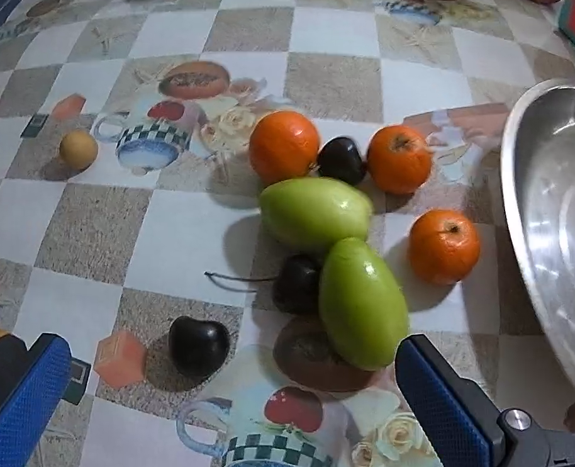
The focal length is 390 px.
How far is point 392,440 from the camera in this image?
158mm

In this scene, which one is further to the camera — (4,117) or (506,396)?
(4,117)

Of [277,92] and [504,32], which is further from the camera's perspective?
[504,32]

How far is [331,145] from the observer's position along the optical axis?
0.668 ft

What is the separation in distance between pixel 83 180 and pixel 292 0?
232mm

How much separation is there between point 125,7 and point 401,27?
0.868 feet

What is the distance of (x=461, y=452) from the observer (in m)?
0.073

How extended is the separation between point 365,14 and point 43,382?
0.330m

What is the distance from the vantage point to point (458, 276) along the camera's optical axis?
0.172 meters

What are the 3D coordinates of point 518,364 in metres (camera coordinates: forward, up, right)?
(0.169, -0.068, 0.124)

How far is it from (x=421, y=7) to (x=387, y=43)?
7.5cm

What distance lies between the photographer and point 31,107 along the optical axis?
265 mm

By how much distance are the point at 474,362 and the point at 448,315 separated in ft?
0.095

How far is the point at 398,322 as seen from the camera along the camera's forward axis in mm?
151

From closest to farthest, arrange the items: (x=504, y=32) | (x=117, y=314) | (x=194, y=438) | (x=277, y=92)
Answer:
(x=194, y=438) < (x=117, y=314) < (x=277, y=92) < (x=504, y=32)

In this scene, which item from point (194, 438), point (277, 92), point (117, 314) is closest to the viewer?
point (194, 438)

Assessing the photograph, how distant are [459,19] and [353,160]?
21.1 centimetres

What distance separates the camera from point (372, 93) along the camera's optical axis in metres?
0.246

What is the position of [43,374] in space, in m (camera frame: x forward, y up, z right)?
(0.083, -0.038, -0.064)

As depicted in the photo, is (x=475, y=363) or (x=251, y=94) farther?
(x=251, y=94)

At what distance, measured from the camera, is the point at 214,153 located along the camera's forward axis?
0.232 meters

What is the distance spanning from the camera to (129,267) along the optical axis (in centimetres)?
20.0

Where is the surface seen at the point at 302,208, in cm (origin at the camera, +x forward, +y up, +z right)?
(17.4, 1.1, 0.7)
